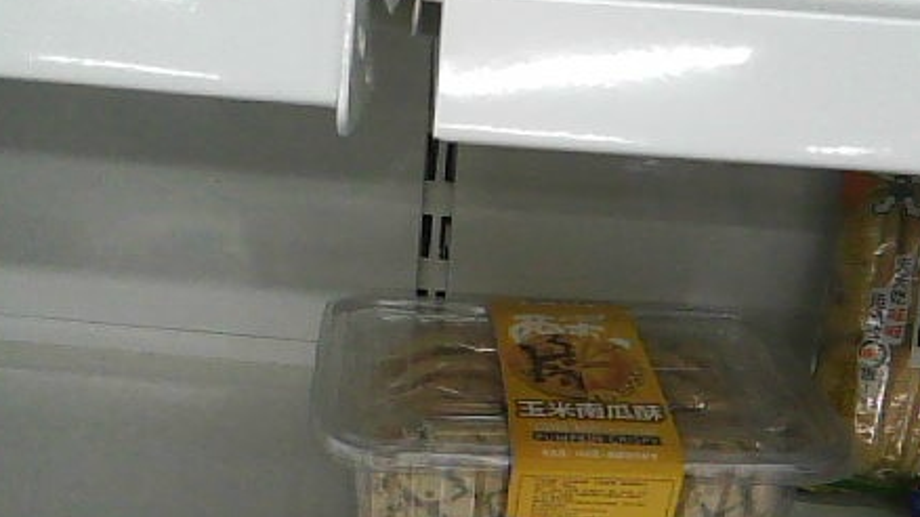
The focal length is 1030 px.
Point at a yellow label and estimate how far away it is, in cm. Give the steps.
Location: (597, 455)
Edge pixels: (512, 451), (679, 437)
Apparent size = sqrt((679 - 512)^2 + (451 - 437)^2) = 168 px
Actual size: about 7.4 cm
Depth = focal length * actual size / apparent size = 1030 * 7.4 / 168 = 45.4 cm
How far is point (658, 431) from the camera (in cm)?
44.9
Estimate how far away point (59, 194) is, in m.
0.62
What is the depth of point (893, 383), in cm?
56.3
